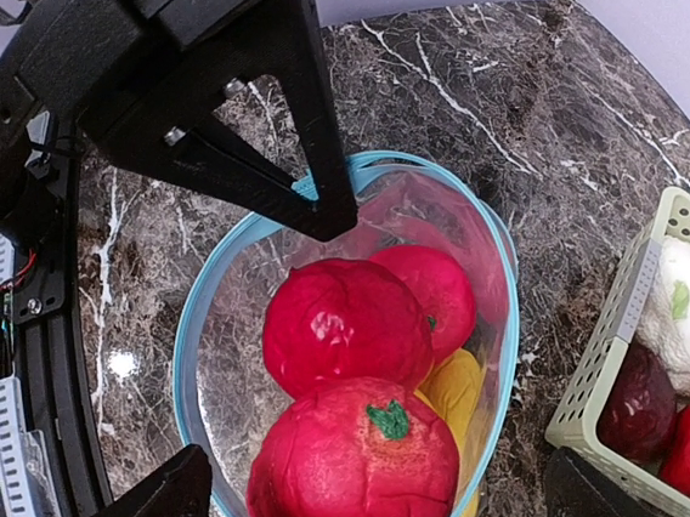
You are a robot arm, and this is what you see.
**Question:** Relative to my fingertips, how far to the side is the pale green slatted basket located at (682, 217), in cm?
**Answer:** right by 24

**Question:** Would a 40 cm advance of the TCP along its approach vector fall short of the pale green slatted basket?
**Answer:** no

